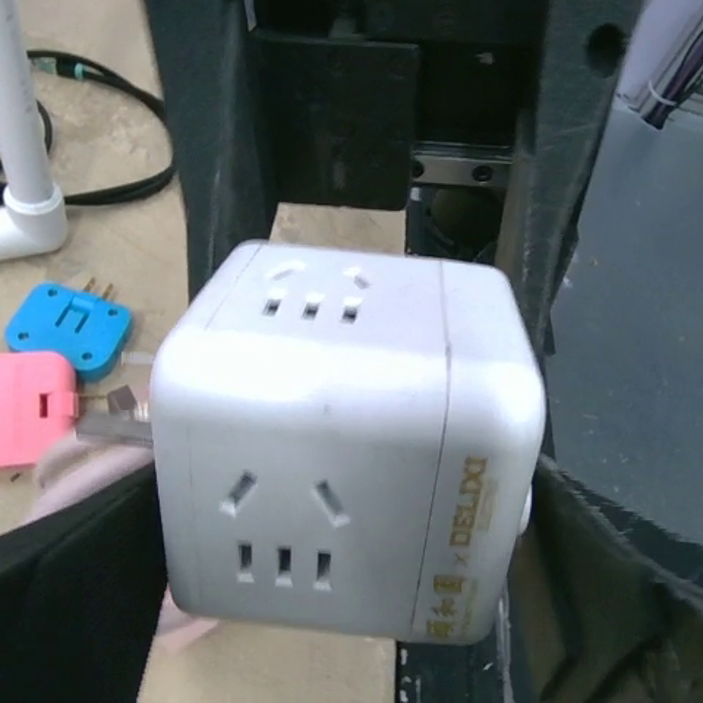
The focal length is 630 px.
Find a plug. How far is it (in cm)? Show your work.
Pixel: (350, 402)
Edge pixels: (151, 422), (534, 461)
Size in pixels = √((534 − 151)² + (461 − 422)²) = 385 px
Actual size ≈ 5.5 cm
Depth = focal length × actual size / size in pixels = 630 × 5.5 / 385 = 9.0 cm
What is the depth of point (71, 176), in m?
0.475
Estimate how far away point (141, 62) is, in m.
0.564
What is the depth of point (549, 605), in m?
0.105
